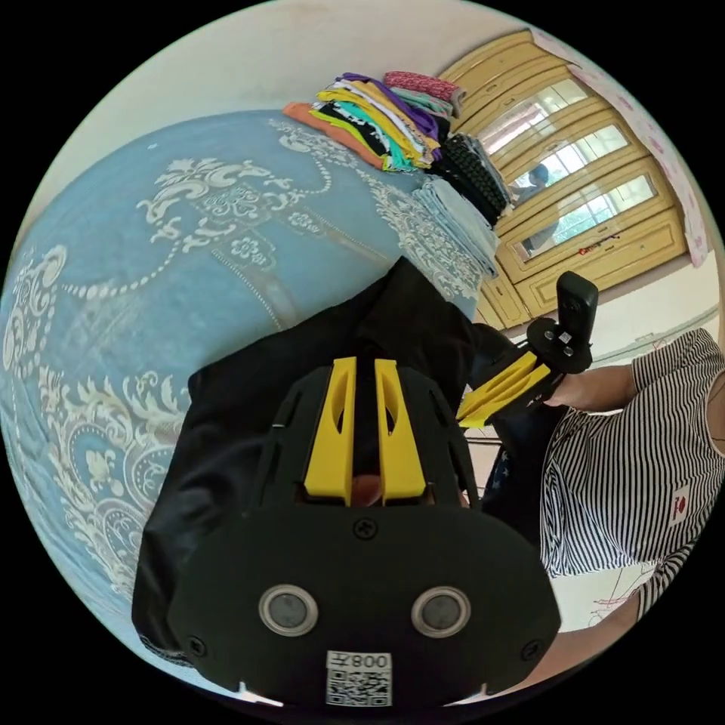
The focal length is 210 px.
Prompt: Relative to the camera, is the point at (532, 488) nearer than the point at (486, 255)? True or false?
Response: True

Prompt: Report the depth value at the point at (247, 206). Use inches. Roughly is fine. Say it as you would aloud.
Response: Twelve inches

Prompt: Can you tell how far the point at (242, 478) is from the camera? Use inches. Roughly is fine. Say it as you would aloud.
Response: Eight inches

